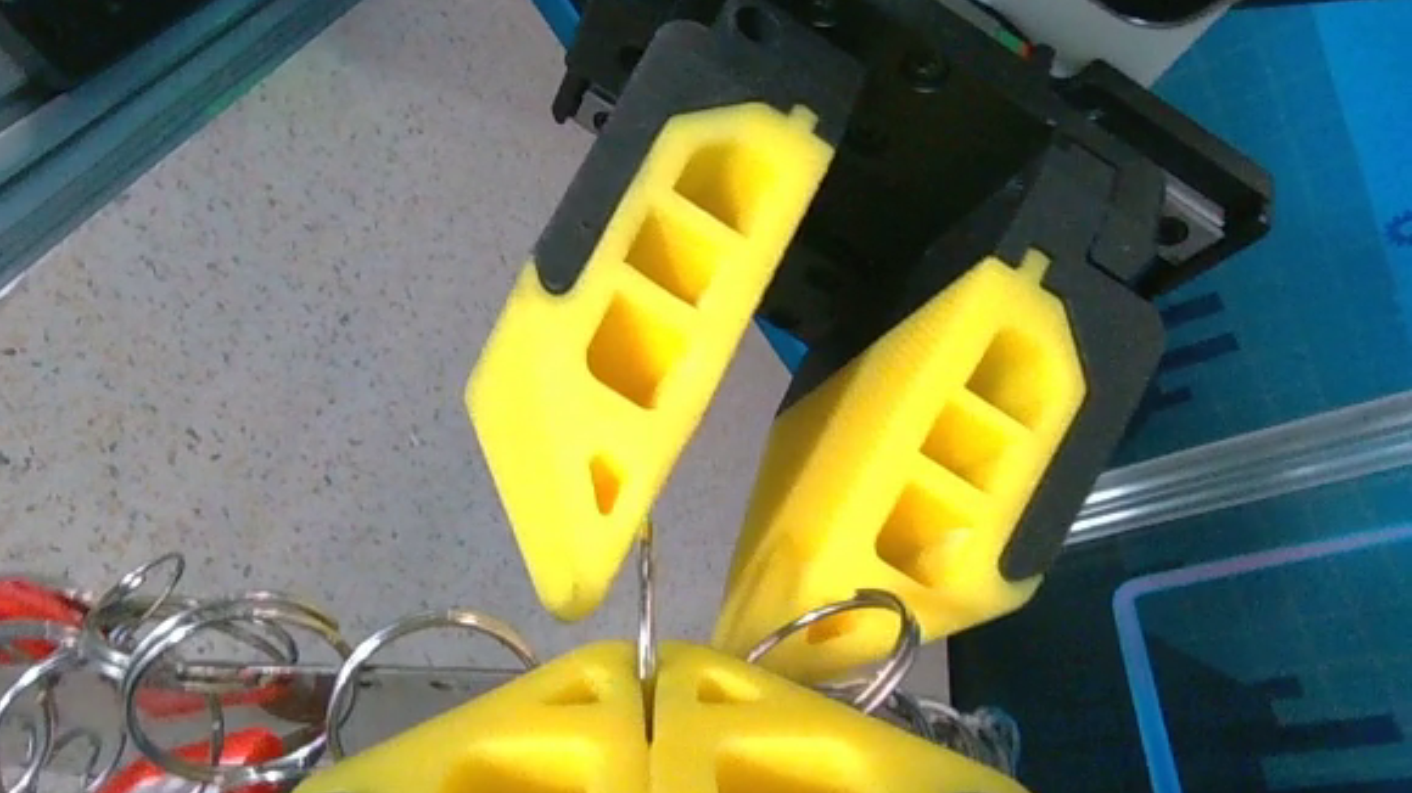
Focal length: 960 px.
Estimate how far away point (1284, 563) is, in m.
0.740
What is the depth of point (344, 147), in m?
0.414
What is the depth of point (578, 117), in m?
0.174
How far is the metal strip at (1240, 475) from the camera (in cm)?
78.5
